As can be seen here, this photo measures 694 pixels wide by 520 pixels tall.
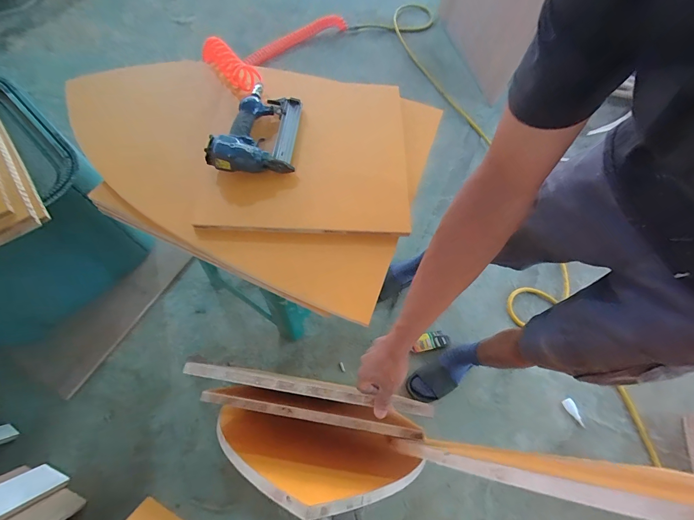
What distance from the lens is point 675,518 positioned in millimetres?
267

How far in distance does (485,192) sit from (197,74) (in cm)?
79.4

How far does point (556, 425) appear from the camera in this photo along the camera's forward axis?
1063 mm

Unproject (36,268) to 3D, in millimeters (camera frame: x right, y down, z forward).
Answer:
(-821, 22, 866)

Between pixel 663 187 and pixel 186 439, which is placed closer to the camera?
pixel 663 187

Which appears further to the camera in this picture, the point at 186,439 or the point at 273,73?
the point at 186,439

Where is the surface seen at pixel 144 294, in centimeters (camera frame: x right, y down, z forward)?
(-70.2, 11.8, 113.4)

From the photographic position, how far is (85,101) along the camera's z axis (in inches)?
27.47

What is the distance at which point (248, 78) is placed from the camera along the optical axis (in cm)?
78.5

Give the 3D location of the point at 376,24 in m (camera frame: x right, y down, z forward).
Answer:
(0.156, -1.226, 1.704)

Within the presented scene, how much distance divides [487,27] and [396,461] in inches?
68.27

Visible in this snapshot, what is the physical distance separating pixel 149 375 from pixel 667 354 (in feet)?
4.047

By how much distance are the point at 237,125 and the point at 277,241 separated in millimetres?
265

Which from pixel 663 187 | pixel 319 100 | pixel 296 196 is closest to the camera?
pixel 663 187

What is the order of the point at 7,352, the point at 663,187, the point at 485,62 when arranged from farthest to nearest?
the point at 485,62
the point at 7,352
the point at 663,187

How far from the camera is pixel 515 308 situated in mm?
1184

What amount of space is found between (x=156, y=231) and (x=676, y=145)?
783 mm

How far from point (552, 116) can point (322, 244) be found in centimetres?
46.3

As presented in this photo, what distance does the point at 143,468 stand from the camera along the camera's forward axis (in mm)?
929

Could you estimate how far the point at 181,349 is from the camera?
3.508 ft

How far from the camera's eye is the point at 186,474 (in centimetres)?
92.4

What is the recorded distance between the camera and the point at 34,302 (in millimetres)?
903

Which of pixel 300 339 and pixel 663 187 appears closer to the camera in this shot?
pixel 663 187
